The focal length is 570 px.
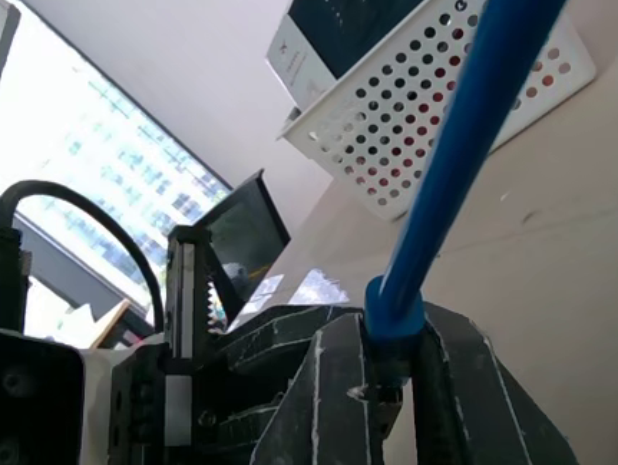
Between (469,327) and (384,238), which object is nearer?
(469,327)

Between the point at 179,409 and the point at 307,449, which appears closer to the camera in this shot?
the point at 307,449

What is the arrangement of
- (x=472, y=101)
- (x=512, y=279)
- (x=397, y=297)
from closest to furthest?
(x=472, y=101) → (x=397, y=297) → (x=512, y=279)

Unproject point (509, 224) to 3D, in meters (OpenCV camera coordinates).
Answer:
(0.132, -0.005, 0.367)

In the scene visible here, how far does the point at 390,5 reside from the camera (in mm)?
479

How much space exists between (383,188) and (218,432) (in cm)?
39.3

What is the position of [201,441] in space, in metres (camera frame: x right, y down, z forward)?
(-0.032, 0.062, 0.166)

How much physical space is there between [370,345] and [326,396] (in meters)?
0.016

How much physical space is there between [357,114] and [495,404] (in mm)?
451

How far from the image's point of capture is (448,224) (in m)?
0.068

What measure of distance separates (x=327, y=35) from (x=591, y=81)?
235 mm

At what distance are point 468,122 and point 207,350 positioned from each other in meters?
0.135

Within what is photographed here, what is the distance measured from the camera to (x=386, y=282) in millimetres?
80

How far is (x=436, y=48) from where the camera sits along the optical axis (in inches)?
17.63

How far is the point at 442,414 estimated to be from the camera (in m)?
0.068

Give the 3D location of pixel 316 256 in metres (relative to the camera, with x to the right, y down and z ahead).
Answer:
(0.009, 0.027, 0.632)

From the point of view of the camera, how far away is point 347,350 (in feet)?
0.258

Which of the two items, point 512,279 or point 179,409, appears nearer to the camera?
point 179,409

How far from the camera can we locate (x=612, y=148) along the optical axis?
339mm

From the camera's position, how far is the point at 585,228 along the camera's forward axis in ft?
1.001

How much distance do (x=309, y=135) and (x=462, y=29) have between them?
162mm

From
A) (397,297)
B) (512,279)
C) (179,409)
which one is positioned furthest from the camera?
(512,279)

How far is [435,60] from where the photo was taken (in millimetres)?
454
